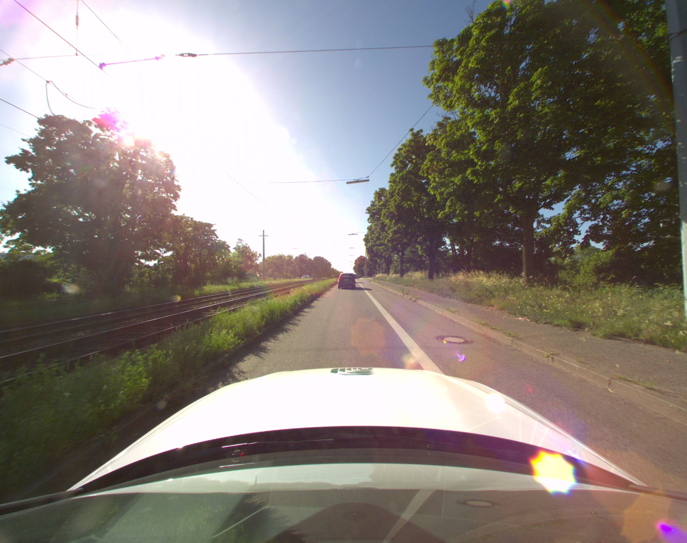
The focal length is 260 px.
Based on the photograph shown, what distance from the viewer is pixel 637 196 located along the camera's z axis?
8.48m

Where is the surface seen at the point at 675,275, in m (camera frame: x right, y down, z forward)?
(16.36, 0.26, 12.87)

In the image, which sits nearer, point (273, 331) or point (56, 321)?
point (273, 331)

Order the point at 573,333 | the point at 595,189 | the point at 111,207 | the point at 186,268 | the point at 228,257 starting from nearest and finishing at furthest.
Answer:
the point at 573,333, the point at 595,189, the point at 111,207, the point at 186,268, the point at 228,257

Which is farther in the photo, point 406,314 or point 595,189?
point 595,189

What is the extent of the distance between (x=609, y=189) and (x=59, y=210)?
102 feet

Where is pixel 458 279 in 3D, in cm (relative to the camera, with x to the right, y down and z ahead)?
(562, 46, 1307)

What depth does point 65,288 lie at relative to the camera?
22.0 meters

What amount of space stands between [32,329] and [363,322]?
9.44 m

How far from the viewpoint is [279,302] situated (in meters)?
8.51

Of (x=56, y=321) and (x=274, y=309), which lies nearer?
(x=274, y=309)

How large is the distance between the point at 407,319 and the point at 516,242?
1828 cm

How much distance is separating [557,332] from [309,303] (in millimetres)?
9544

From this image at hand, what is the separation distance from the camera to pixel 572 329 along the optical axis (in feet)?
18.8

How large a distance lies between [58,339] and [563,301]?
1246 cm

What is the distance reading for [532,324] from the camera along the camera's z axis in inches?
252

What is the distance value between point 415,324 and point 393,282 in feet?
73.7

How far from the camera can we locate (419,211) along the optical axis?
19.8 meters

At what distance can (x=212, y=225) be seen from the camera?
3827 cm

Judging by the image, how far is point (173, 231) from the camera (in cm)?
2285

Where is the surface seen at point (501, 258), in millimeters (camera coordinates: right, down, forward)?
(15405, -1145, 25843)

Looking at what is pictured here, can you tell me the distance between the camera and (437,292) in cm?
1431

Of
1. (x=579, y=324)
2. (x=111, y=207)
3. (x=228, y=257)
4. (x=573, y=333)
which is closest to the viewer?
(x=573, y=333)
